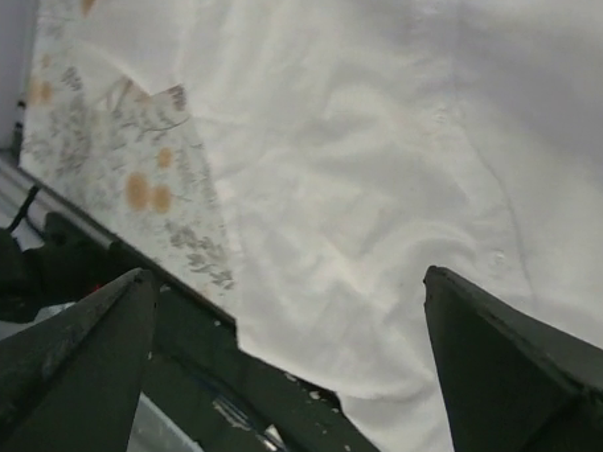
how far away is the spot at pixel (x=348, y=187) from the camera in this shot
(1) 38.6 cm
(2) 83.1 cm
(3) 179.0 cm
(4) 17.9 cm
(1)
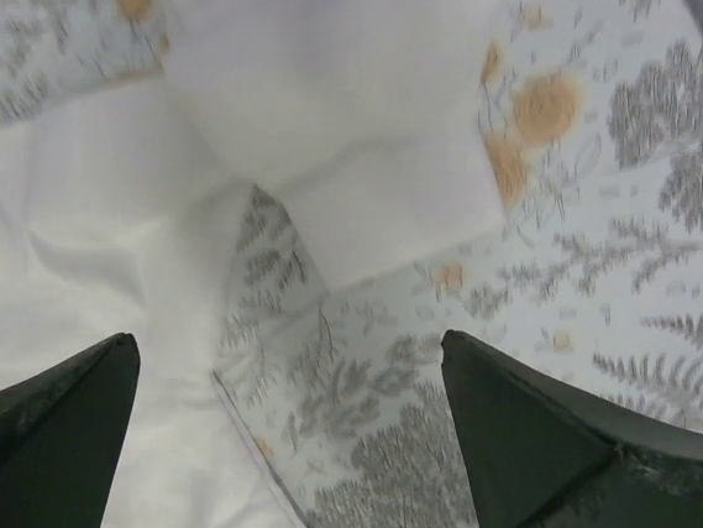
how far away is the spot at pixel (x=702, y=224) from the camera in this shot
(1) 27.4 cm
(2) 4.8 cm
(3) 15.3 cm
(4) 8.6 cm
(1)
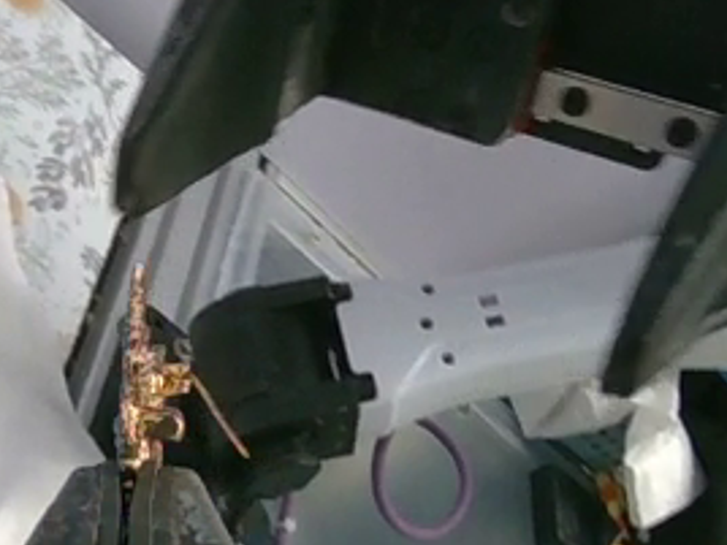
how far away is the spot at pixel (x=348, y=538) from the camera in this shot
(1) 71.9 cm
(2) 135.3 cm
(1)
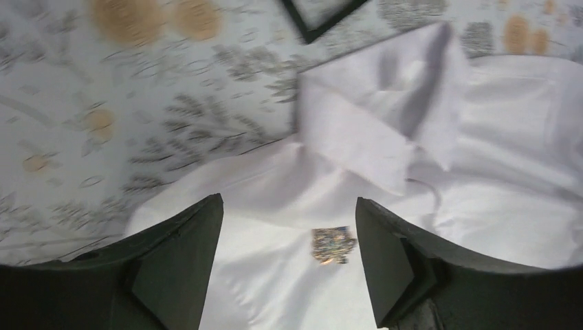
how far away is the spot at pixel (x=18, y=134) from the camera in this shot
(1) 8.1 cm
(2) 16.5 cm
(2)
